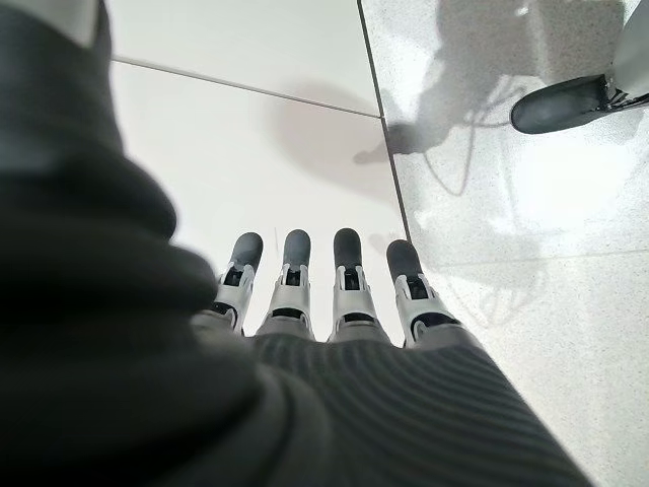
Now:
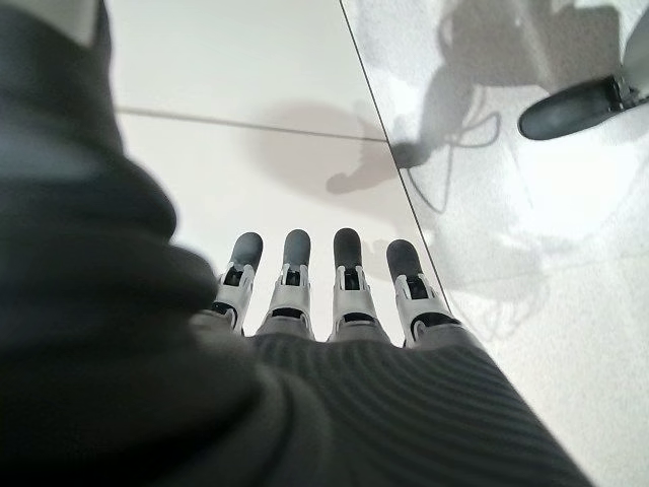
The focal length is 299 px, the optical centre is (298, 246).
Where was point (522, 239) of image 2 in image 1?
[498, 229]
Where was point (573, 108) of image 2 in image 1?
[563, 104]
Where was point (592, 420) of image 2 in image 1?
[539, 402]
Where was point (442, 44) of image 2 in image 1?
[447, 21]
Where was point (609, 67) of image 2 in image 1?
[605, 65]
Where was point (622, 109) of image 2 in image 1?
[609, 109]
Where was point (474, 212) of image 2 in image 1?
[457, 198]
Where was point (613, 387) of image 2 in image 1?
[562, 374]
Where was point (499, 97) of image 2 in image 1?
[496, 85]
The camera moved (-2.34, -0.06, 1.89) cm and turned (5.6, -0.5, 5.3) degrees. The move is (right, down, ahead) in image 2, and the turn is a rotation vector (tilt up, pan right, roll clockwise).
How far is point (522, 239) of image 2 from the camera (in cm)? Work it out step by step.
In image 1: (498, 229)
Lens distortion: small
Corrected for the turn = (498, 229) rotated by (-5.6, 0.5, -5.3) degrees = (500, 240)
Parallax in x = 500 - 522 = -22 px
Pixels from centre = 500 - 298 = 202 px
Depth = (focal length * move right - pixels from centre * move ahead) / parallax = (299 * (-2.34) - 202 * 1.89) / (-22) = (-699.66 - 381.78) / (-22) = -1081.44 / (-22) = 49.2 cm
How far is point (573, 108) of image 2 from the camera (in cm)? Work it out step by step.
In image 1: (563, 104)
Lens distortion: small
Corrected for the turn = (563, 104) rotated by (-5.6, 0.5, -5.3) degrees = (543, 115)
Parallax in x = 543 - 573 = -30 px
Pixels from centre = 543 - 298 = 245 px
Depth = (focal length * move right - pixels from centre * move ahead) / parallax = (299 * (-2.34) - 245 * 1.89) / (-30) = (-699.66 - 463.05) / (-30) = -1162.71 / (-30) = 38.8 cm
